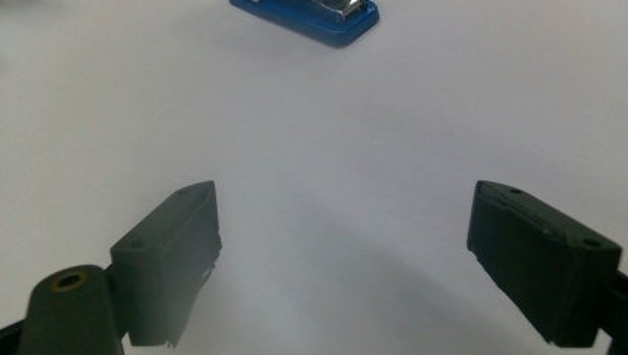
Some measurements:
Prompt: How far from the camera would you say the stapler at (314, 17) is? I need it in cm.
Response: 22.9cm.

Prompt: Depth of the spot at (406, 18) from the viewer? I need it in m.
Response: 0.236m.

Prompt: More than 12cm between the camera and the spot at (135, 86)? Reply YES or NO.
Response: YES.

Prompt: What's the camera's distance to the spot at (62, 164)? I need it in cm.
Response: 19.5cm.

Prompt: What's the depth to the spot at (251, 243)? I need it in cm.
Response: 15.2cm.

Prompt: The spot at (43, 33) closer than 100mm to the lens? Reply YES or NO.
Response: NO.

